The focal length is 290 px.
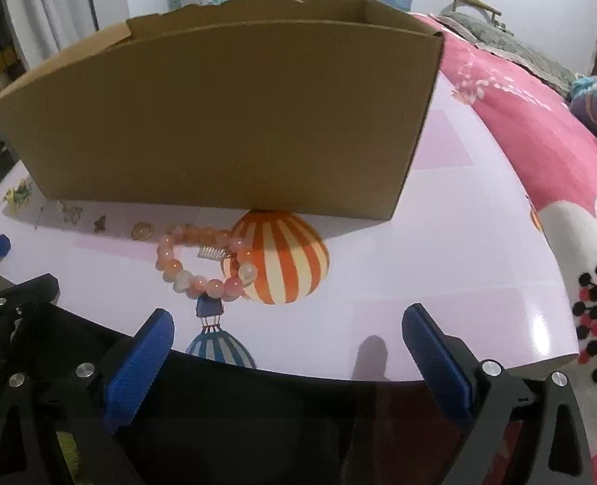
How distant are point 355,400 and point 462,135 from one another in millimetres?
230

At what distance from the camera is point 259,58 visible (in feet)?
0.31

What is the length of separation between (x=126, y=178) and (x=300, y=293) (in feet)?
0.45

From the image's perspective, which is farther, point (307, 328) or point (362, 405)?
point (307, 328)

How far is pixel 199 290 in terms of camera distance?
145 mm

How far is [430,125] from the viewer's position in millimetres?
225

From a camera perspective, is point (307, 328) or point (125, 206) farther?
point (125, 206)

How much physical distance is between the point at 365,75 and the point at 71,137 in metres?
0.18

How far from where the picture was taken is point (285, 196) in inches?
6.45

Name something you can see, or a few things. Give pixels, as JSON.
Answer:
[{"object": "bead bracelet", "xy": [201, 263]}]

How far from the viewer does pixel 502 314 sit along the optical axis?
4.75 inches

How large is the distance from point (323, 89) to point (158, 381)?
0.15 meters

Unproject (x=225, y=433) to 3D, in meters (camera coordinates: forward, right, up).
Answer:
(0.101, -0.031, -0.084)

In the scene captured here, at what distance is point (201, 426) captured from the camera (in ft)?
0.34

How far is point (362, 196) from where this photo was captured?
157mm

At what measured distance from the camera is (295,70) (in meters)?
0.10

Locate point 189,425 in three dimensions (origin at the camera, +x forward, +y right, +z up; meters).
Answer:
(0.102, -0.048, -0.083)

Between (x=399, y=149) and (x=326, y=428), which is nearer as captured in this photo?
(x=326, y=428)
